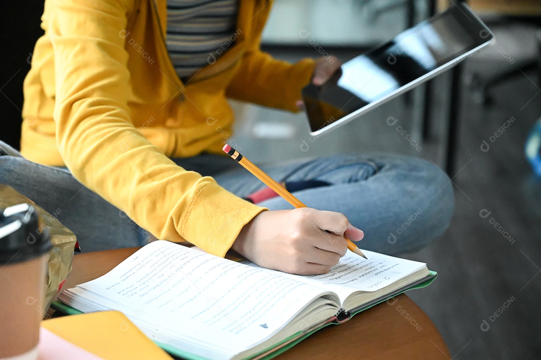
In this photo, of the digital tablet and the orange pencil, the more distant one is the digital tablet.
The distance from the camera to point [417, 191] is 88.7 centimeters.
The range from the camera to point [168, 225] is 72.0 centimeters.
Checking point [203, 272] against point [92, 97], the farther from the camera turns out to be point [92, 97].
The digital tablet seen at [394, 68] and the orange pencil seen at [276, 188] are 31.6 centimeters apart.
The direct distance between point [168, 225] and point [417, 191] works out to 29.7 centimeters.
